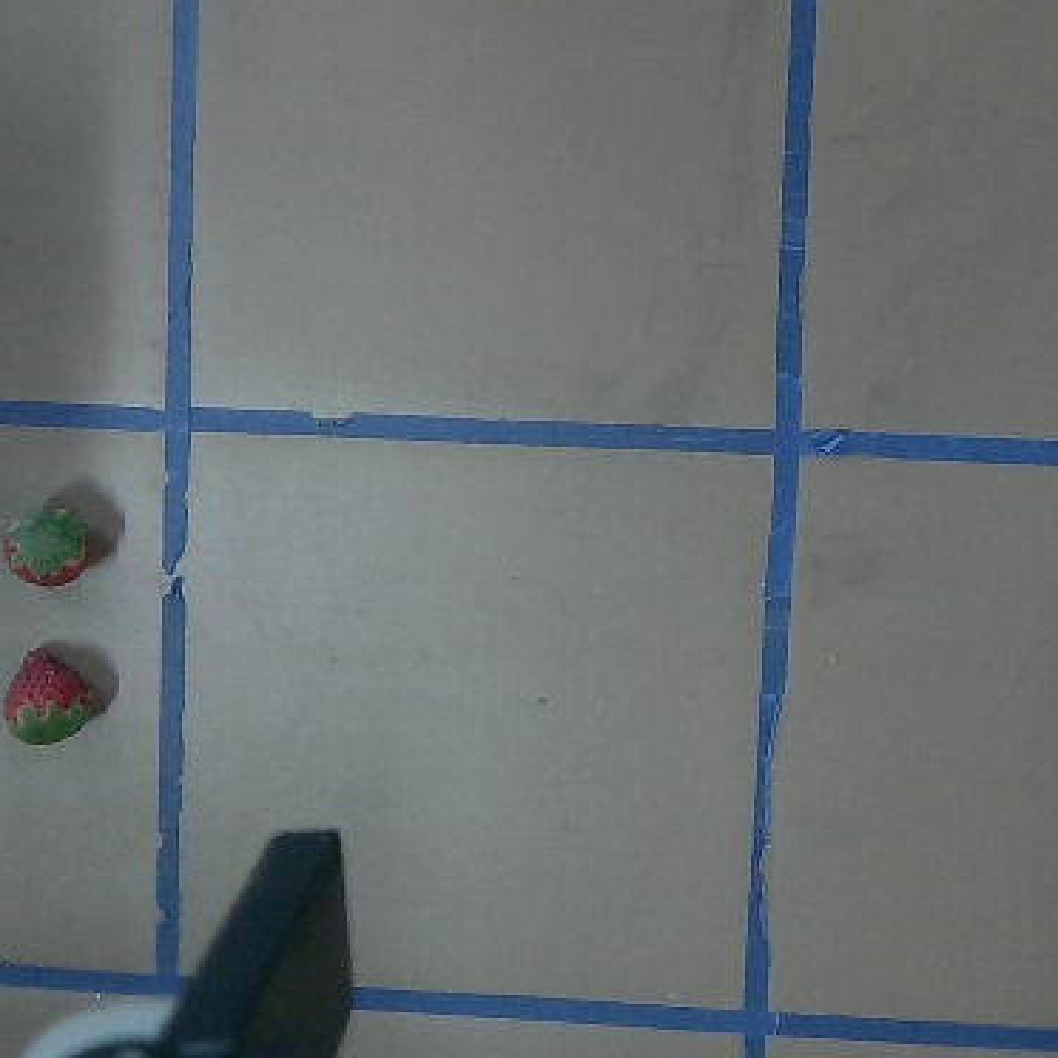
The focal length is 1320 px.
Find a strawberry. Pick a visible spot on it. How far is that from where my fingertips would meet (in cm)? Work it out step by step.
Where the fingertips would meet: at (738, 855), depth ~ 16.0 cm
Strawberry: at (49, 701), depth ~ 51.7 cm
Ahead = object depth - fingertip depth = 51.7 - 16.0 = 35.7 cm
Right of the fingertips ~ -24.3 cm
Down from the fingertips ~ 6.8 cm
Total distance = sqrt(ahead**2 + right**2 + down**2) = sqrt(35.7**2 + (-24.3)**2 + 6.8**2) = 43.7 cm
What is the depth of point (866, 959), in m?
0.535
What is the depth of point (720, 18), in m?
0.513
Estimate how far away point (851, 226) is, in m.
0.516
